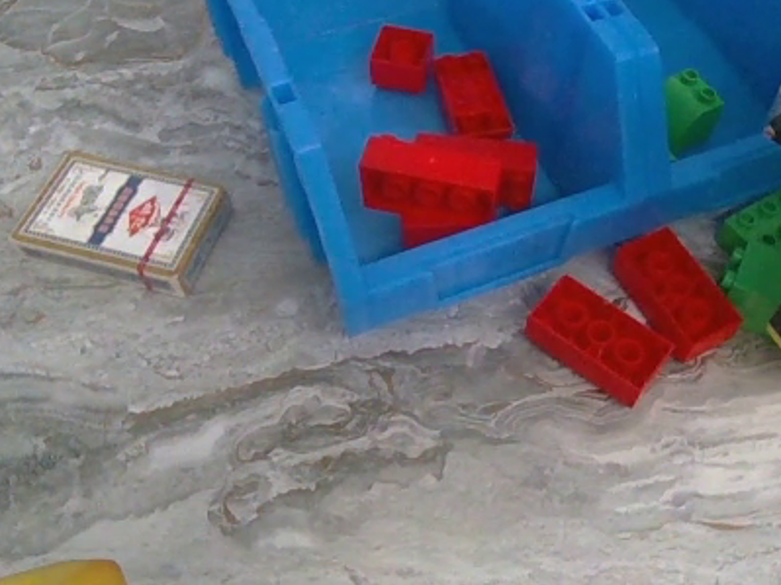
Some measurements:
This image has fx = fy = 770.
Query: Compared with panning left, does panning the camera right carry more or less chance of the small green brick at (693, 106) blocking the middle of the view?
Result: more
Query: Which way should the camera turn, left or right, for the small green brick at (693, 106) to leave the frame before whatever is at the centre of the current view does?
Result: left
